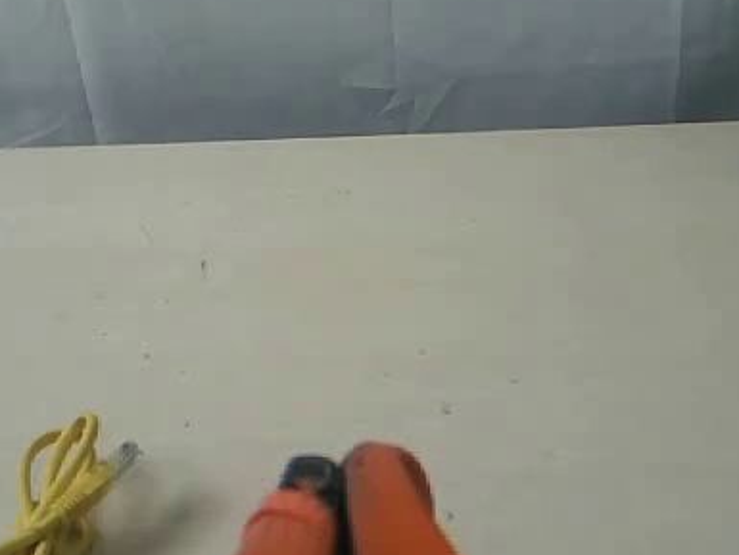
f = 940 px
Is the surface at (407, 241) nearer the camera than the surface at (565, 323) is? nope
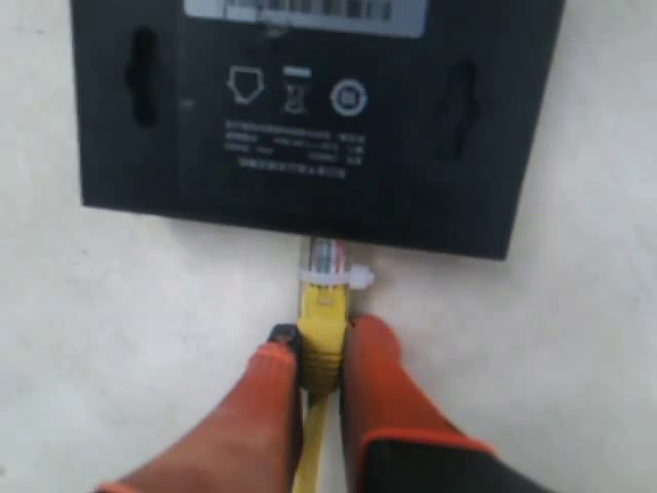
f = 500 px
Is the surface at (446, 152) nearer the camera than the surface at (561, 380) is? yep
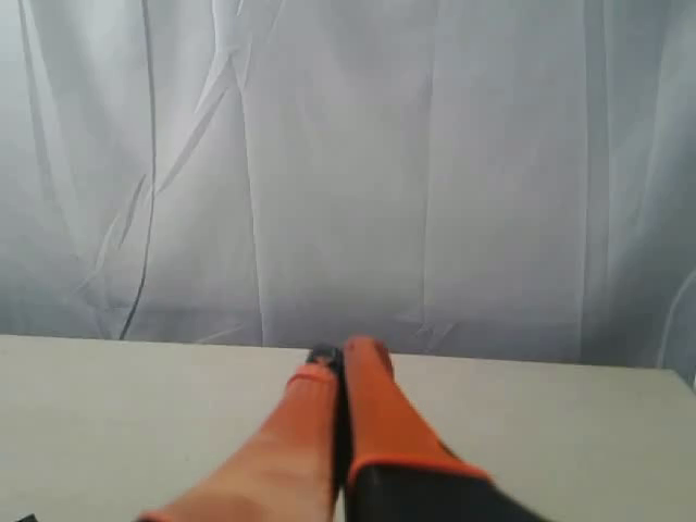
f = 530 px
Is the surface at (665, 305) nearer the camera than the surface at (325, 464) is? nope
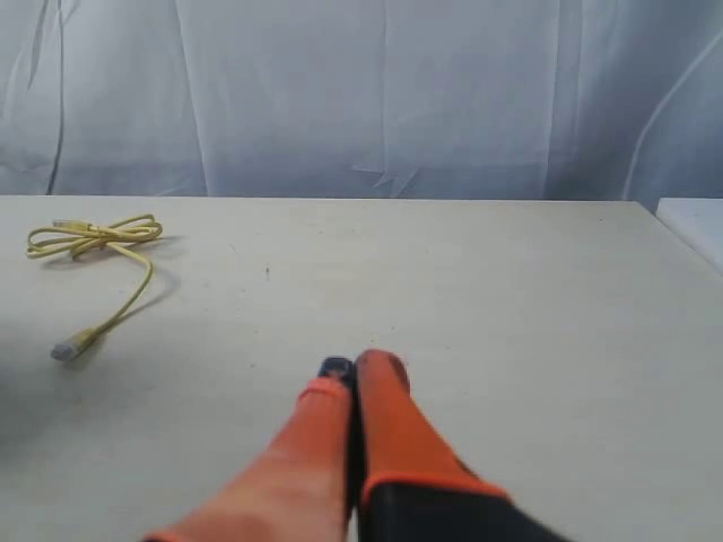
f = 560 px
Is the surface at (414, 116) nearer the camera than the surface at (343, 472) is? nope
